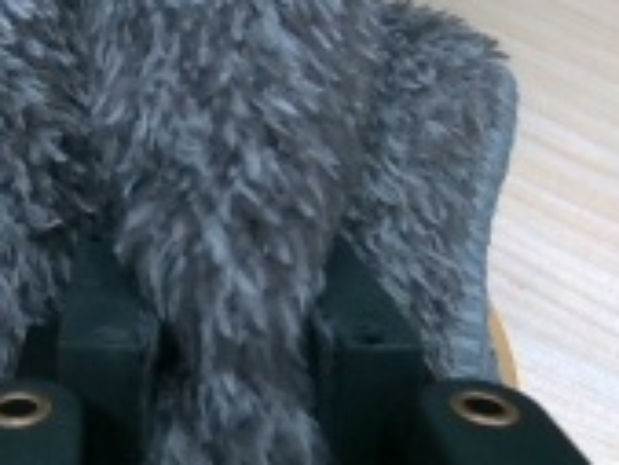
- Depth check: which is nearer the camera, the point at (x=606, y=144) or the grey fuzzy cloth at (x=170, y=31)?
- The grey fuzzy cloth at (x=170, y=31).
- What is the distance between the camera and the point at (x=445, y=129) (millimeters)?
- 126mm.
- What's the distance from my viewpoint to the point at (x=206, y=419) (millimeters)?
- 75mm.
- What distance is the point at (x=313, y=254) from the camera at (millimeters)?
- 82mm.
- Which has the lower depth value, the point at (x=97, y=335) or the point at (x=452, y=75)?
- The point at (x=97, y=335).
- Say how far the point at (x=606, y=144) is from the grey fuzzy cloth at (x=170, y=31). I need it in millimeters.
- 242mm.
